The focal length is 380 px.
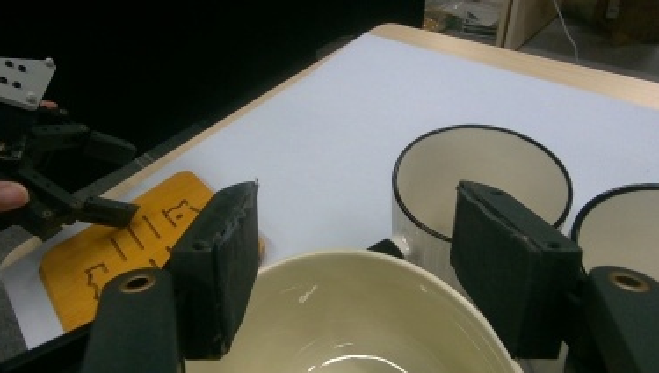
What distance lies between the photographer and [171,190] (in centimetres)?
35.3

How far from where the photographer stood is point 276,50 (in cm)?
148.9

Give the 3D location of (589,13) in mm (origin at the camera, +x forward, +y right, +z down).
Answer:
(1830, 1243, -828)

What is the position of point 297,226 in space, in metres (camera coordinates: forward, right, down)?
(0.313, -0.026, 0.032)

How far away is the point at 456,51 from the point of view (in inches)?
20.66

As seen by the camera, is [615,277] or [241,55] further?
[241,55]

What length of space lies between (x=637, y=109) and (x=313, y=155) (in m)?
0.306

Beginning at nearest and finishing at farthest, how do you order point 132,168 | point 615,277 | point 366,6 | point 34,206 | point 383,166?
point 615,277 < point 34,206 < point 383,166 < point 132,168 < point 366,6

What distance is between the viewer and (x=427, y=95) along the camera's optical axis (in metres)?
0.419

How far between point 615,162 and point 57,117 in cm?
47.5

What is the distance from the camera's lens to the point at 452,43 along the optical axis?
54.3 centimetres

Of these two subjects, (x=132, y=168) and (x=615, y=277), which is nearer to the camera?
(x=615, y=277)

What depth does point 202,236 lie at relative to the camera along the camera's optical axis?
0.073 m

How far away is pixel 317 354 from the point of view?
0.172 m

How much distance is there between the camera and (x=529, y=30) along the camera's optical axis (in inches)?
68.99

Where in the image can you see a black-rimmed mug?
(480, 176)

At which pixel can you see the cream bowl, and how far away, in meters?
(345, 321), 0.165 meters

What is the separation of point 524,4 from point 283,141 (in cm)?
162.5

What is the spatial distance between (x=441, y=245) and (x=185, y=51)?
1219mm
